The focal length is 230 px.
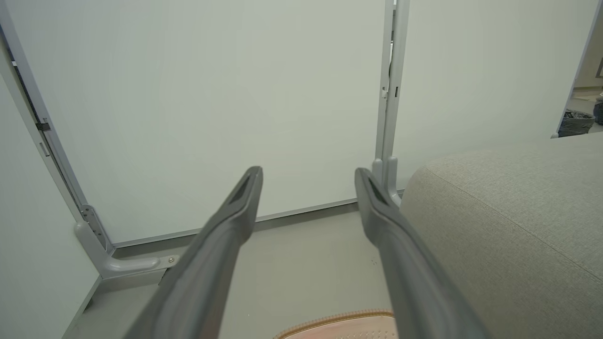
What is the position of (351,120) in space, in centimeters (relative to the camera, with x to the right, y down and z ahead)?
(16.9, -14.3, 78.4)

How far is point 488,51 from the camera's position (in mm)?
808

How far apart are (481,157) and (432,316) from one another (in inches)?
26.10

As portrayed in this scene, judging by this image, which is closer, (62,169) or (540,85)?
(62,169)

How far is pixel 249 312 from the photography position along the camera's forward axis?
1.965ft

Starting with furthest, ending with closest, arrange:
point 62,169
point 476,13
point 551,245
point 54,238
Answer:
1. point 476,13
2. point 62,169
3. point 54,238
4. point 551,245

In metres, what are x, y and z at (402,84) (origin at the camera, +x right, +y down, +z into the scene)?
(0.339, -0.264, 0.777)

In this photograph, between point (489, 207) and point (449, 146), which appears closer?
point (489, 207)

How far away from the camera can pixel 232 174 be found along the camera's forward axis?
2.451ft

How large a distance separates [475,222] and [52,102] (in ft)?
3.298

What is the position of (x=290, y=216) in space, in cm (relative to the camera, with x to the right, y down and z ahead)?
(-4.5, 22.2, 94.8)

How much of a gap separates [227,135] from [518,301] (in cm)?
73.6

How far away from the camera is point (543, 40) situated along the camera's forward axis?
33.44 inches

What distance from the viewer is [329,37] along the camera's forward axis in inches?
26.30

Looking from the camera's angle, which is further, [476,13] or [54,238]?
[476,13]

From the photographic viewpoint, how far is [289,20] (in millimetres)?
625

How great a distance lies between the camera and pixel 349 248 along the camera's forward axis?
2.553 ft

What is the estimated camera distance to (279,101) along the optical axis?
2.295 ft

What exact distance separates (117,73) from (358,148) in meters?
0.740

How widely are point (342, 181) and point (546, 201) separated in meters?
0.553

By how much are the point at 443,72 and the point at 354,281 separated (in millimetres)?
756

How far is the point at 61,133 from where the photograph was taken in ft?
1.896

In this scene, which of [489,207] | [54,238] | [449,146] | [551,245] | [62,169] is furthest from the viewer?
[449,146]
